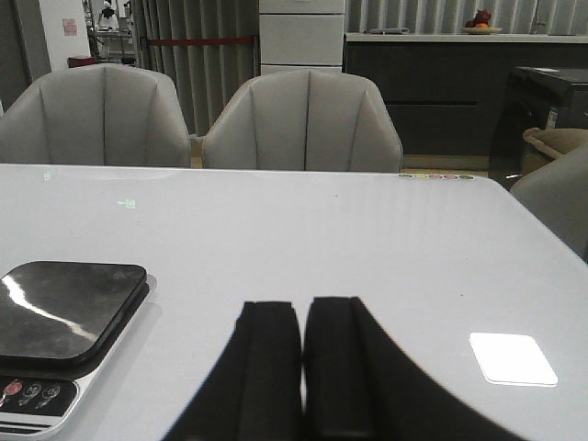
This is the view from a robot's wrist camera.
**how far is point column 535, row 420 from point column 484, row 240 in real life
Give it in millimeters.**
307 mm

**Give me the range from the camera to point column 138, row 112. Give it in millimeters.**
1146 mm

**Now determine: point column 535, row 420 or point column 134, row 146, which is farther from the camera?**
point column 134, row 146

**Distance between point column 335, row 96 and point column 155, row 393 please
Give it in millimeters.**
903 mm

